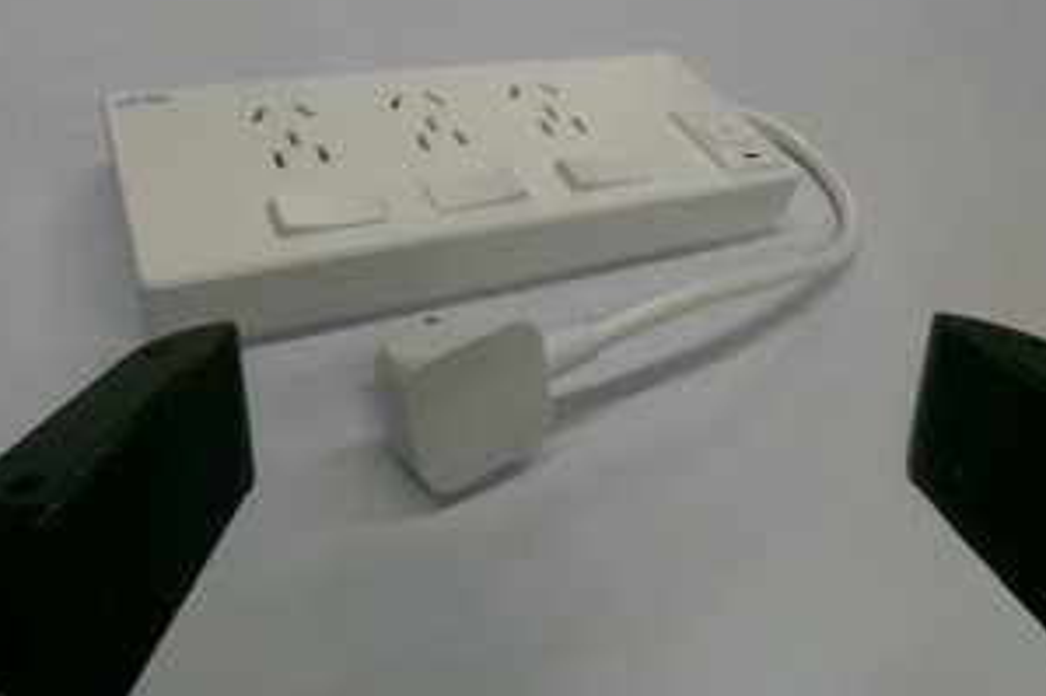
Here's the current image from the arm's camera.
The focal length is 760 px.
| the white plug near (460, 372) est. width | 4 centimetres |
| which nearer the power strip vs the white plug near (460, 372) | the white plug |
